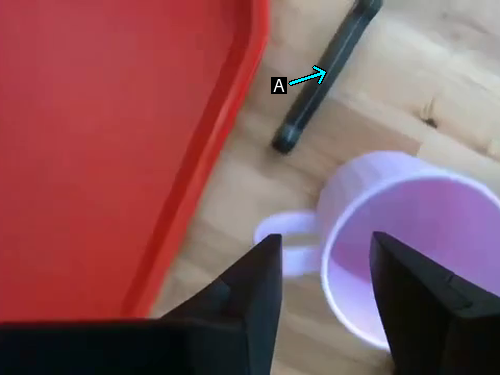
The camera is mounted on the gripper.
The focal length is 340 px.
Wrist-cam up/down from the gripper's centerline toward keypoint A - Up.
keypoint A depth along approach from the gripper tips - 11 centimetres.
